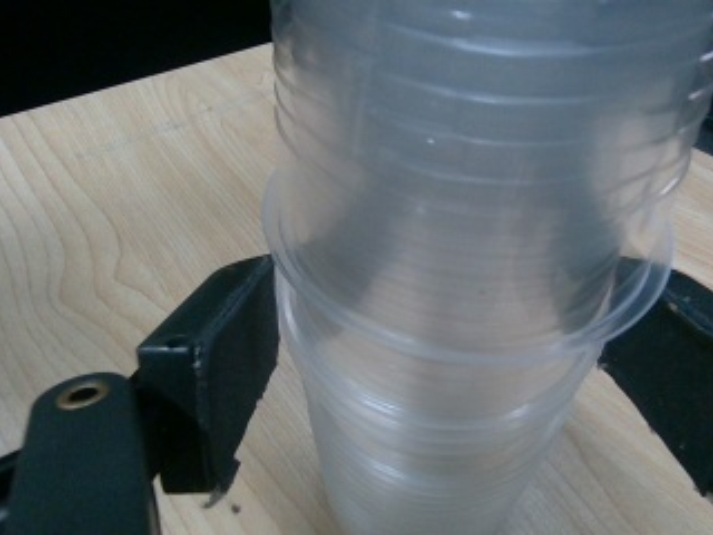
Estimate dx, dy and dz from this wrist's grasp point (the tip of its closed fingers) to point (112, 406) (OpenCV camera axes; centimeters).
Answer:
(-4.9, 1.1, -4.7)

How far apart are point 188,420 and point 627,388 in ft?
0.25

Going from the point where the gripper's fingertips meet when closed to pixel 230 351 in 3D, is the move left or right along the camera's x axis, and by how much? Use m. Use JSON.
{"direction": "left", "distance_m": 0.037}

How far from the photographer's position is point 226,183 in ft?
0.98

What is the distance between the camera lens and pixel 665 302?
0.08 meters

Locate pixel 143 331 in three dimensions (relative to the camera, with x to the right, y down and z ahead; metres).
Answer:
(-0.095, 0.029, 0.226)

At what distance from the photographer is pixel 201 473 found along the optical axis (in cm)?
7.1

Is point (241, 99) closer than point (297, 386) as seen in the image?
No

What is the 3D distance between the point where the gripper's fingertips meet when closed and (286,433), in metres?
0.11

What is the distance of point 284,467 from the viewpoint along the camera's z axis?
18.2 centimetres

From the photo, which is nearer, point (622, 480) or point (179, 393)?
point (179, 393)

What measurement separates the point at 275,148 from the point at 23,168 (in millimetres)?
152

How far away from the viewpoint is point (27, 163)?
1.035ft

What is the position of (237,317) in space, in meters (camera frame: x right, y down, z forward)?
(-0.019, 0.008, 0.080)

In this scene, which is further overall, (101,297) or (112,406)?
(101,297)

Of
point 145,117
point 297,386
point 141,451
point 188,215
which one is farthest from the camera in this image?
point 145,117

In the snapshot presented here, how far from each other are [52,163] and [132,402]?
30.8 centimetres

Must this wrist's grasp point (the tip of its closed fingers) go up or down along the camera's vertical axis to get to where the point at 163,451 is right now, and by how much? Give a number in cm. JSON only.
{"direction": "down", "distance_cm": 2.0}

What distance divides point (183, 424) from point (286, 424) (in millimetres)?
129

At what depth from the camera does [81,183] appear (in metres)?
0.30

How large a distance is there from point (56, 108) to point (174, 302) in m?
0.22

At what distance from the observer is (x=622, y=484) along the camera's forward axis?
0.567 ft

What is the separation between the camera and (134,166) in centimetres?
31.3

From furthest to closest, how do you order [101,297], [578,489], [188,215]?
[188,215] → [101,297] → [578,489]

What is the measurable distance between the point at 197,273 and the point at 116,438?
0.20m

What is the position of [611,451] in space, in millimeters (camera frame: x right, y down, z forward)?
(100, 72, 182)

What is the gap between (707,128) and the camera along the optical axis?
140.3 centimetres
